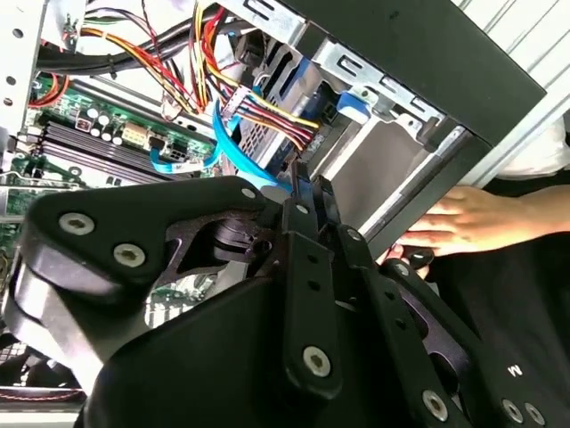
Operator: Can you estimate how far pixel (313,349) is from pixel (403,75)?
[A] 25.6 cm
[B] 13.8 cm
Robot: B
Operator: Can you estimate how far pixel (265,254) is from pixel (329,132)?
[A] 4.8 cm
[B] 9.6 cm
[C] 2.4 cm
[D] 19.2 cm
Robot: B
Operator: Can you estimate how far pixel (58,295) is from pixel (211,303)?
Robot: 2.9 cm
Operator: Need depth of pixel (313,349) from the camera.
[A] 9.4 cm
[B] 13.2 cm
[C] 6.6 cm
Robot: C
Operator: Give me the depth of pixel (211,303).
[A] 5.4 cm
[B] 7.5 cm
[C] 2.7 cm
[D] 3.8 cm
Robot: B
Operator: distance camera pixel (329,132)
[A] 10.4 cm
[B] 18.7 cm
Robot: B
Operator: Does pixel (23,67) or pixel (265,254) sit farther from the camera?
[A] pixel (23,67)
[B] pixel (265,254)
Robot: A
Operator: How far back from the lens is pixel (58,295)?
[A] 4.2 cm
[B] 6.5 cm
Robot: B
